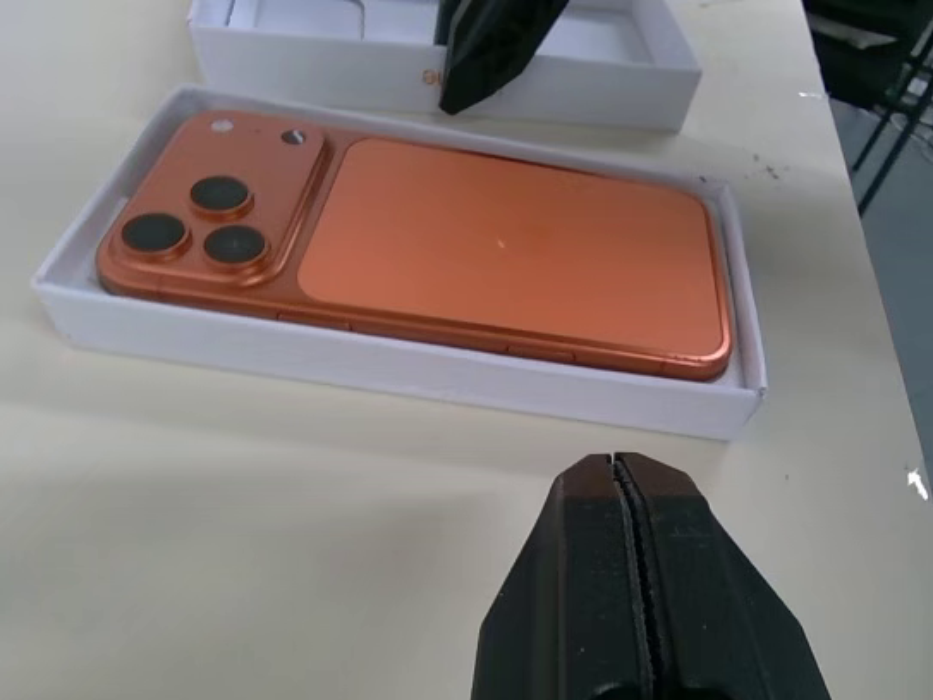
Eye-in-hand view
Between the white box located at (x=97, y=319) and the phone located at (x=284, y=219), the distance is 2 in.
Judging from the image, the white box located at (x=97, y=319) is about 7 in long.
